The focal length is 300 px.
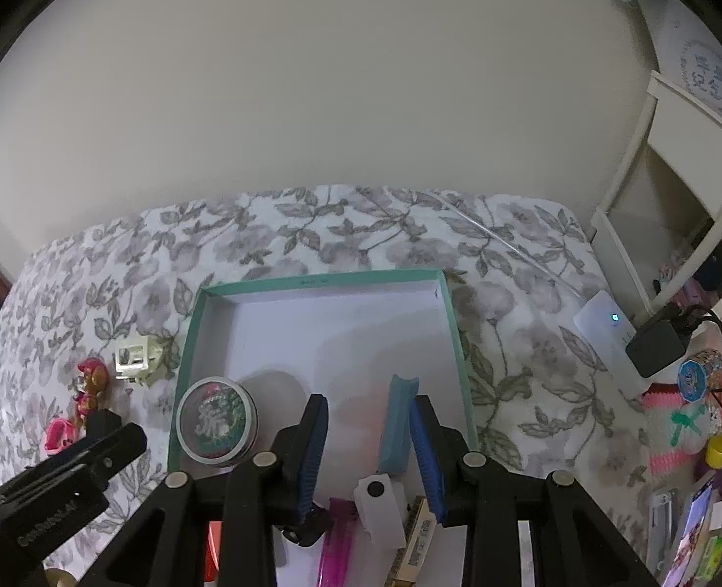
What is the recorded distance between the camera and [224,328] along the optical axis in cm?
27.0

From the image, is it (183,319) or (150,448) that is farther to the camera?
(183,319)

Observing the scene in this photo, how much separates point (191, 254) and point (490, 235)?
0.370 m

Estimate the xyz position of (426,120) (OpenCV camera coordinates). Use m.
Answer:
(0.081, -0.224, 0.335)

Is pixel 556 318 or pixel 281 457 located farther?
pixel 556 318

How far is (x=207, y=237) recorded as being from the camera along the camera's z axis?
0.356 m

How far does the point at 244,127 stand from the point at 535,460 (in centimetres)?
50.0

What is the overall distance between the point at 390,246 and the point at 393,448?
8.46 inches

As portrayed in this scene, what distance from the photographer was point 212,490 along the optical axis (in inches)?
2.49

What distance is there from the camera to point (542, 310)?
0.887 ft

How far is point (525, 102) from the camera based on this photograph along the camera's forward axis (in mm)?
289

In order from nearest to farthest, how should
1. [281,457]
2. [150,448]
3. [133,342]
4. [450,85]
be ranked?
1. [281,457]
2. [150,448]
3. [133,342]
4. [450,85]

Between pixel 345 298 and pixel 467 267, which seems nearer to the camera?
pixel 345 298

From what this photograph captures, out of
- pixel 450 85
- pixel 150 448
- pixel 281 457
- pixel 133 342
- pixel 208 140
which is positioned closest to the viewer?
pixel 281 457

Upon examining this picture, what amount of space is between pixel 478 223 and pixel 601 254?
0.262 metres

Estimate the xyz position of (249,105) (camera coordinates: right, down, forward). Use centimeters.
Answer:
(-14.7, -25.2, 32.3)

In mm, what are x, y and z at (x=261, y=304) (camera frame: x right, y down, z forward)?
(-97, 9, 283)

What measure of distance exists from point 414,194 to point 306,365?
26.3cm

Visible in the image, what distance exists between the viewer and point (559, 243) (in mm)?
329

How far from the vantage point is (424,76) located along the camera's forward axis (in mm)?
289

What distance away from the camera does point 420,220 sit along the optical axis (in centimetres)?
34.9

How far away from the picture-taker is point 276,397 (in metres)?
0.230

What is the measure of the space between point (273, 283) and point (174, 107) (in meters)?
0.325
